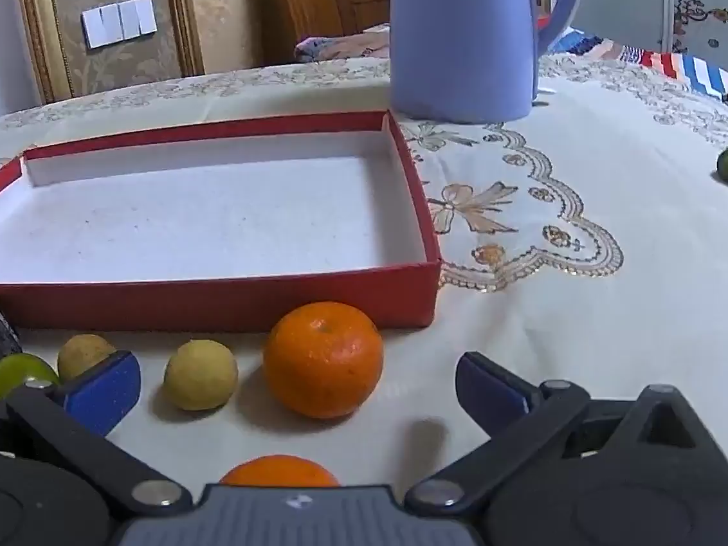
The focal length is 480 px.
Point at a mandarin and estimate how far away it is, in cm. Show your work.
Pixel: (323, 352)
Edges: (263, 360), (382, 360)
Apparent size = 382 - 263 = 119 px
Physical size ≈ 4.2 cm
Distance from the camera = focal length · physical size / apparent size = 480 · 4.2 / 119 = 16.9 cm
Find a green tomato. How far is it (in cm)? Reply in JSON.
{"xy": [13, 369], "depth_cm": 15.9}
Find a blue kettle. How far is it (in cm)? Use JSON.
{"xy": [466, 44], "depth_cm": 38.3}
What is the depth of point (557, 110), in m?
0.43
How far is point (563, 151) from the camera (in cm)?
34.1
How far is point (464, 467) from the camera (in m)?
0.06
